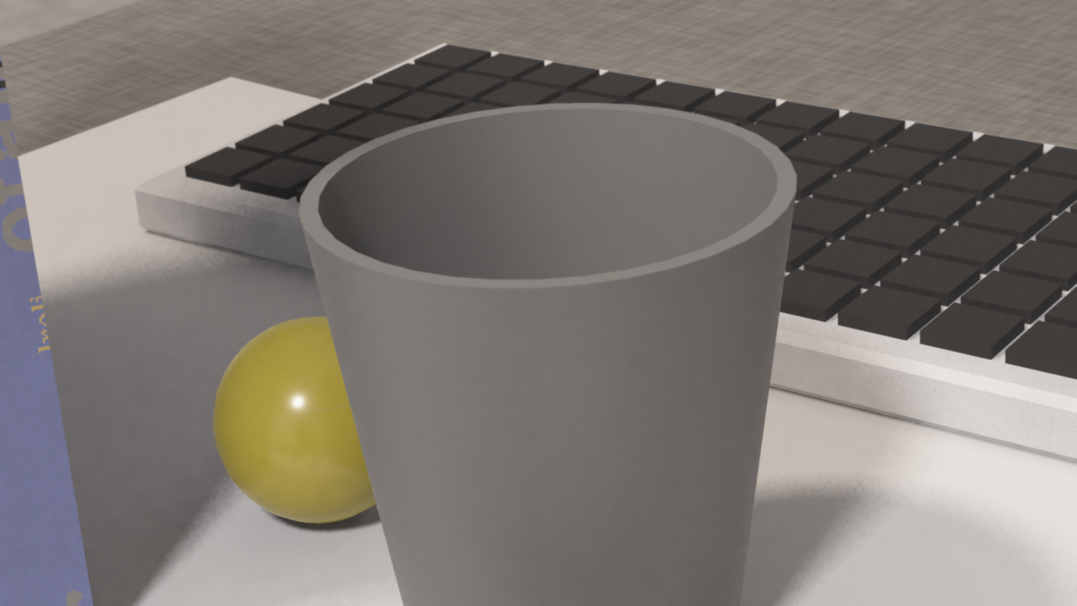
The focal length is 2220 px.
The distance separating the ball at <291, 426> and the spot at <1019, 68> is roughly 32.2 cm.
The camera is separated from the ball at <291, 426> by 41.0 cm.
As the crow flies, the spot at <420, 169> to the spot at <505, 478> is 6.9 cm.
Checking the spot at <71, 134> against the spot at <396, 595>, the one with less depth is the spot at <396, 595>.
Of the two, the spot at <217, 236> and the spot at <1019, 68>, the one nearest the camera is the spot at <217, 236>.
Looking at the spot at <1041, 450> and the spot at <505, 478>, what sits nearer the lens is the spot at <505, 478>.
The spot at <420, 169> has a depth from the camera of 38.2 cm.
